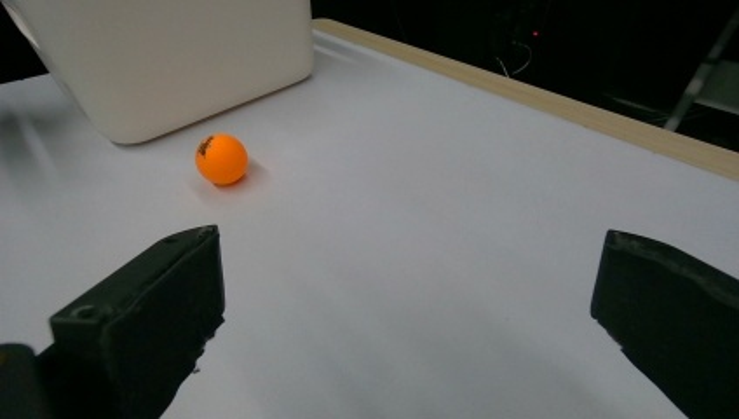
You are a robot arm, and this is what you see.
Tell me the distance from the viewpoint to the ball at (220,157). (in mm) Around 292 mm
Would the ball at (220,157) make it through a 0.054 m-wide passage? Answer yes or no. Yes
